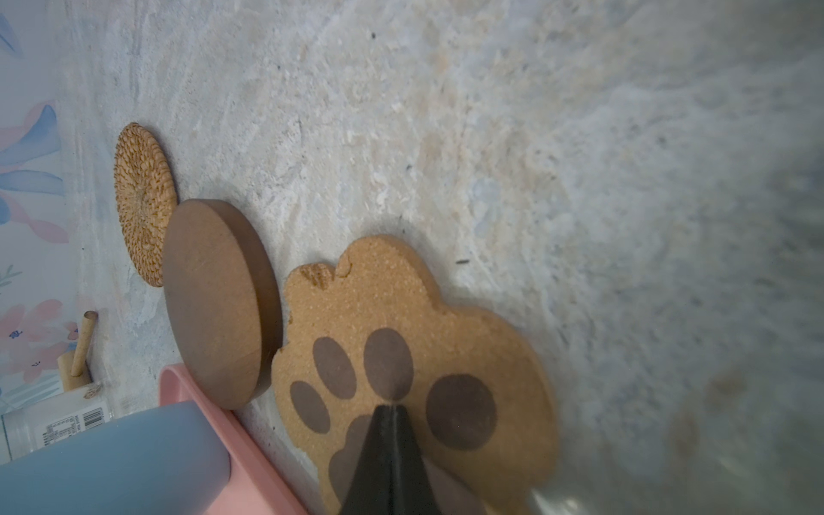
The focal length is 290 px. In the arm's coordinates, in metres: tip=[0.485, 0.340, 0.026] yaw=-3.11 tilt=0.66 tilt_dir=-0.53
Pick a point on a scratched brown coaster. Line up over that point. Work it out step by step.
Scratched brown coaster: pixel (382, 346)
Spot straight below the gripper: (403, 404)
Offset right in the picture ≈ -0.003 m
Offset up in the picture ≈ 0.022 m
Picture right, in the arm's axes = (cos(yaw), sin(yaw)) = (cos(-3.11), sin(-3.11)) = (-1.000, -0.032)
Picture up, in the arm's axes = (-sin(yaw), cos(yaw)) = (0.032, -1.000)
Move = offset right · picture right + offset up · picture up = -0.003 · (-1.000, -0.032) + 0.022 · (0.032, -1.000) = (0.004, -0.022) m
Goal = tip + move = (0.485, 0.340) + (0.004, -0.022) = (0.489, 0.318) m
Length of the move = √(0.004² + (-0.022)²) = 0.022 m
Lined up to begin with (within 0.02 m)? 0.022 ≥ 0.02, so no
